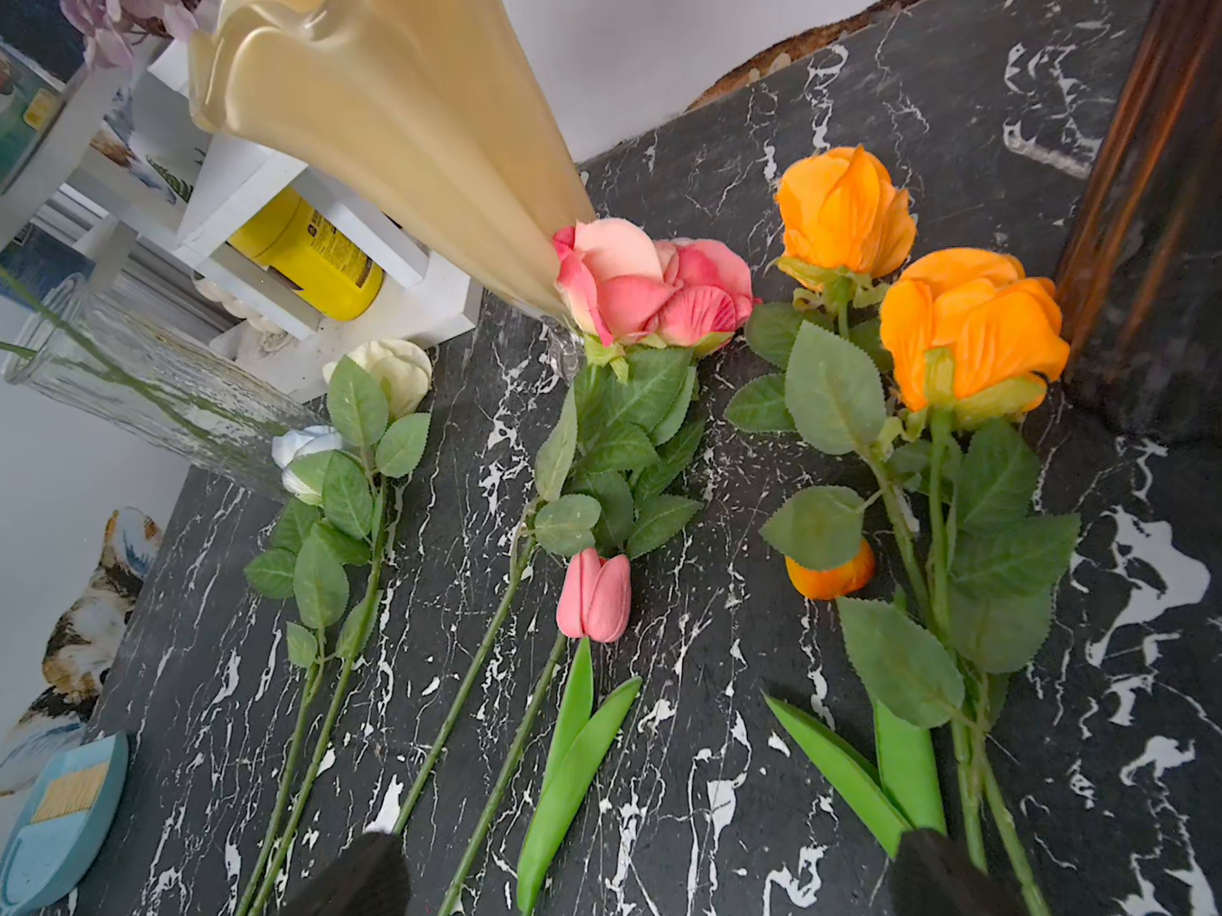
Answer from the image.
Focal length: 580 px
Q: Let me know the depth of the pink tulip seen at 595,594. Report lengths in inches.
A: approx. 11.5 in
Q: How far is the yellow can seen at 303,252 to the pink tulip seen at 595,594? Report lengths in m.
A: approx. 0.428 m
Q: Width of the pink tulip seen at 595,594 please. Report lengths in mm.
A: approx. 35 mm
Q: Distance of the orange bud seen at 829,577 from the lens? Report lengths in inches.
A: approx. 9.7 in
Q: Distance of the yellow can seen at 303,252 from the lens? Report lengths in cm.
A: approx. 50.3 cm
